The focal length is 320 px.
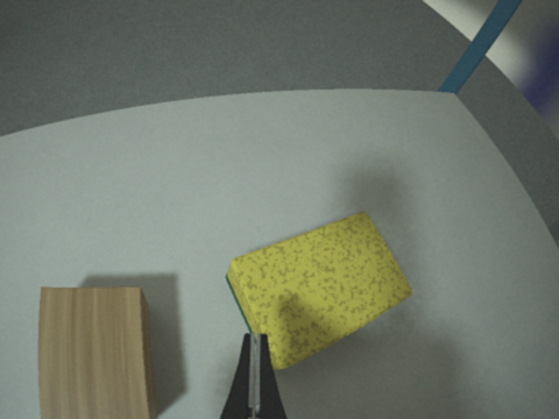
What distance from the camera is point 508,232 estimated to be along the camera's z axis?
0.960 ft

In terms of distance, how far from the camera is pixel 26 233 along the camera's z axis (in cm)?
16.3

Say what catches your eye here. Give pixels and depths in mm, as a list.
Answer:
- sponge (316, 286): 173 mm
- block (94, 354): 116 mm

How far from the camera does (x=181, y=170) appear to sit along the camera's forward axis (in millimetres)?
221

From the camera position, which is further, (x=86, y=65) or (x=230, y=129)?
(x=86, y=65)

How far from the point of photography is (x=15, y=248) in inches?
6.15

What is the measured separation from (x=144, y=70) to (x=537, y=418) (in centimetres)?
182.6

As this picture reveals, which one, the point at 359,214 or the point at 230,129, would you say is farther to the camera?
the point at 230,129

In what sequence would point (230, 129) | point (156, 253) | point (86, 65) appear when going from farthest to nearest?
point (86, 65)
point (230, 129)
point (156, 253)

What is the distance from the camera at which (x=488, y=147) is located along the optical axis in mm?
371

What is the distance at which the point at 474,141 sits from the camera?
36.5 cm

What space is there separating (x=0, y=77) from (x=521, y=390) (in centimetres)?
221.5

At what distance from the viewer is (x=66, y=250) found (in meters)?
0.168

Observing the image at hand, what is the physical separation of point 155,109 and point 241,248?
0.140 metres

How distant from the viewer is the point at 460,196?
0.295 m

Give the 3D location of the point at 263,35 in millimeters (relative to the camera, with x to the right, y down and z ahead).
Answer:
(-90, -1155, 1917)

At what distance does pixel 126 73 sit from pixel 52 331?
164.7cm

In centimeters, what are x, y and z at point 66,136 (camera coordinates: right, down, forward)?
(-16.6, -5.8, 20.9)
